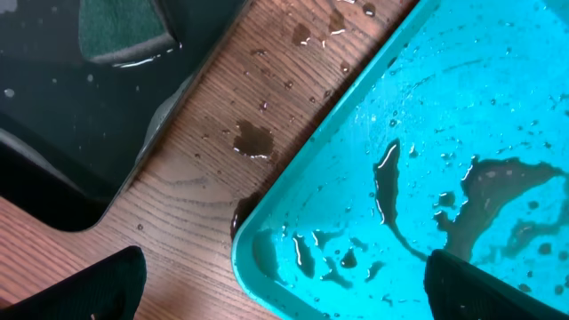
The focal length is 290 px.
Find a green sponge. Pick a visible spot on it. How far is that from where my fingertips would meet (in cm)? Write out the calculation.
Where the fingertips would meet: pixel (282, 262), depth ≈ 9.5 cm
Green sponge: pixel (123, 27), depth ≈ 16.9 cm
Forward = object depth - fingertip depth = 16.9 - 9.5 = 7.4 cm
Right of the fingertips ≈ -9.5 cm
Down from the fingertips ≈ -11.3 cm
Straight-line distance = √(forward² + right² + down²) = √(7.4² + (-9.5)² + (-11.3)²) = 16.5 cm
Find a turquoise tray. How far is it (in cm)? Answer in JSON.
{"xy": [428, 169], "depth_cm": 21.0}
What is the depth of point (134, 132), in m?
0.204
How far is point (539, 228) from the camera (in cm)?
22.0
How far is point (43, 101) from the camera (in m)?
0.199
